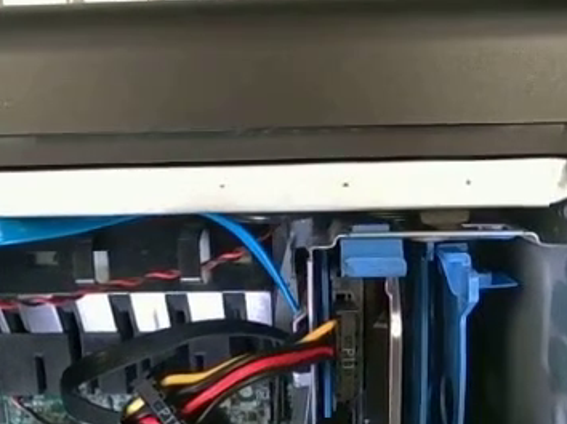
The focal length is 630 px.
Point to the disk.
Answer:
[361, 423]

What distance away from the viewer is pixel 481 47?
0.465 ft

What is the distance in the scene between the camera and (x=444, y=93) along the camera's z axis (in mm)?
142

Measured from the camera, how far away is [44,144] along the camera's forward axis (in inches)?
5.85

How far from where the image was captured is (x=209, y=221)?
21.6cm

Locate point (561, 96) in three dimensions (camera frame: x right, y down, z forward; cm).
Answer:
(6.1, -2.5, 14.1)

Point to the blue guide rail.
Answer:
[454,357]

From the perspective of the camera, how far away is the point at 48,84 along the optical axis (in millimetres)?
146

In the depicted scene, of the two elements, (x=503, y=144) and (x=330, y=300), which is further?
(x=330, y=300)

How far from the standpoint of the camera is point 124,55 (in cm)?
14.5

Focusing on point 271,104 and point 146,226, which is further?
point 146,226

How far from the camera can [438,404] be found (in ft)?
0.668

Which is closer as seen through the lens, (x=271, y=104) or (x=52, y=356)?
(x=271, y=104)

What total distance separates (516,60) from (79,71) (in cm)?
9.7

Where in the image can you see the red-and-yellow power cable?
[215, 381]

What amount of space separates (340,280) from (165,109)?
0.062 meters

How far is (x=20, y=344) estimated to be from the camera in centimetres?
23.4

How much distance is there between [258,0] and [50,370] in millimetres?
161

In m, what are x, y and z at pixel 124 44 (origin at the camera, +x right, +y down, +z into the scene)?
(-0.035, -0.037, 0.146)

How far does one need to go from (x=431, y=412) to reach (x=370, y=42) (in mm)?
125
